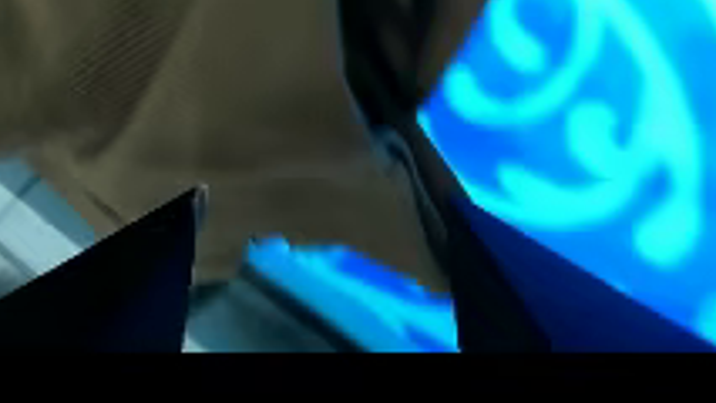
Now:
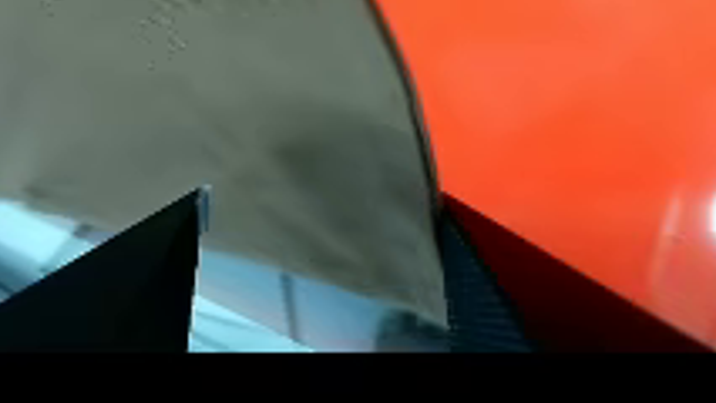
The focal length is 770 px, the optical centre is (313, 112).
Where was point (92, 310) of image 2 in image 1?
on the gripper
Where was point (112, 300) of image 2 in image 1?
on the gripper
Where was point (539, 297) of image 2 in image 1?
on the gripper
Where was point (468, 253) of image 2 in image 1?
on the gripper
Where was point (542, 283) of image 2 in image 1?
on the gripper
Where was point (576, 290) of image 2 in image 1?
on the gripper
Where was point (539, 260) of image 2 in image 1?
on the gripper
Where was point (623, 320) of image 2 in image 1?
on the gripper
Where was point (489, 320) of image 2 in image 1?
on the gripper
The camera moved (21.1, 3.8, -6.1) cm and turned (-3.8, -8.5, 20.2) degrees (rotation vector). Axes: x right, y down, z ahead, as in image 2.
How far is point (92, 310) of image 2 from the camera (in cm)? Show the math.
Same point in image 1: it moves with the camera, so can't triangulate
Depth ≈ 12.1 cm
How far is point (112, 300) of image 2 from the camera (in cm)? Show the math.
Same point in image 1: it moves with the camera, so can't triangulate
Depth ≈ 12.4 cm
